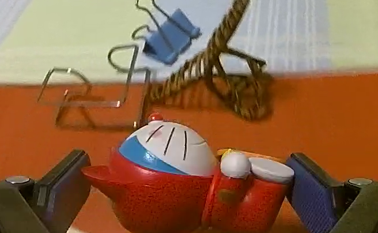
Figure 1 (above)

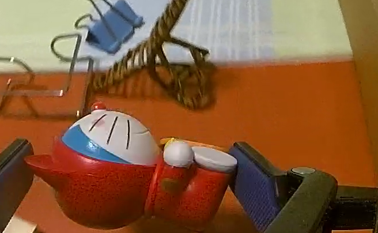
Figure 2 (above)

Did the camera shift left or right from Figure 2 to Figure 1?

left

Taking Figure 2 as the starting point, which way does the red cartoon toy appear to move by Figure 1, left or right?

right

